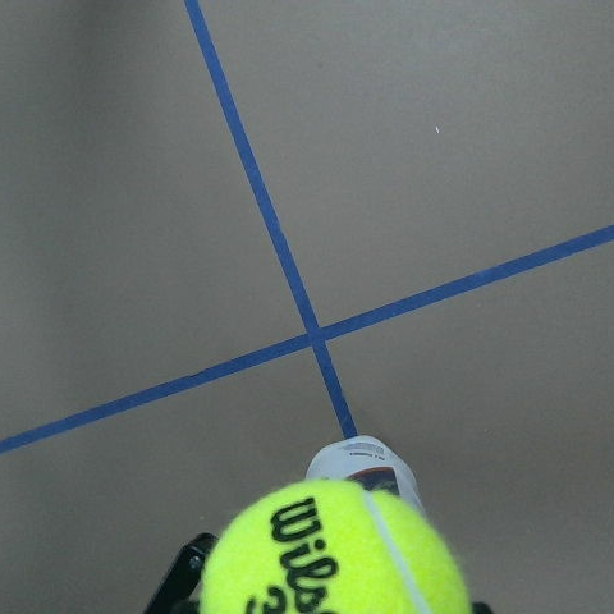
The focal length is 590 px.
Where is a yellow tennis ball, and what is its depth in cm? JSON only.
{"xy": [324, 546], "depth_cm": 14.0}
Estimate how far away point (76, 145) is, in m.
0.467
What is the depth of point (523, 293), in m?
0.408
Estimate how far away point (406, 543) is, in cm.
14.1
